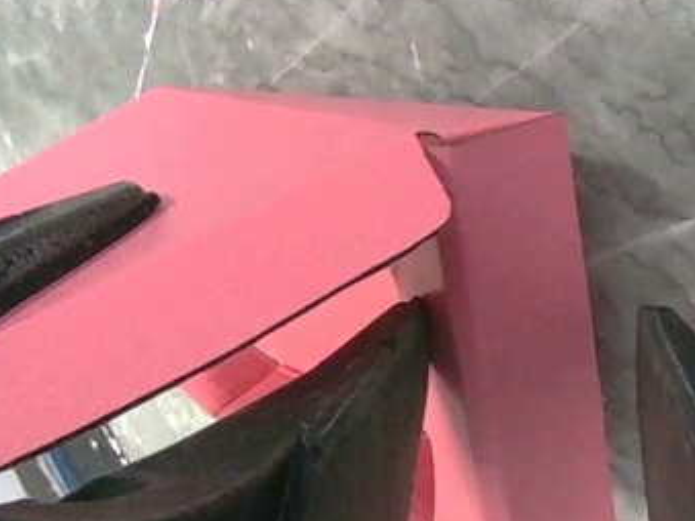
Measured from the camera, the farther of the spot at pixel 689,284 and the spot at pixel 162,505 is the spot at pixel 689,284.
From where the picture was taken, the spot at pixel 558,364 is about 14.3 cm away.
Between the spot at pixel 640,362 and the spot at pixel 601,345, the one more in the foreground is the spot at pixel 640,362.
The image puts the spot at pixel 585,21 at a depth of 15.2 cm.
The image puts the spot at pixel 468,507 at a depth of 15.2 cm.
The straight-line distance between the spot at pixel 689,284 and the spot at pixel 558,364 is 2.8 cm.
